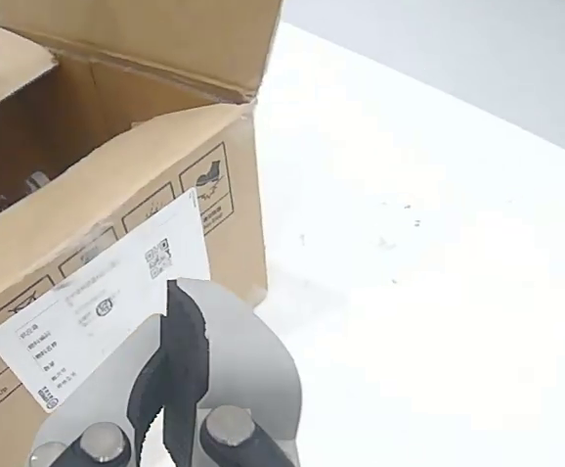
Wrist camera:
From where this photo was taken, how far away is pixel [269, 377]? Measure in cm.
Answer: ~8.9 centimeters.
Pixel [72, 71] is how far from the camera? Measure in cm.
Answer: ~35.1 centimeters.
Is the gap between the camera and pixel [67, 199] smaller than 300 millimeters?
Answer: Yes.
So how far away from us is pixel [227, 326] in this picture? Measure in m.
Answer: ~0.095 meters.
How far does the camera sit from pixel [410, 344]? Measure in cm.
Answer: ~34.3 centimeters.
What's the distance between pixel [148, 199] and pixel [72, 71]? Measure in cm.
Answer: ~18.6 centimeters.
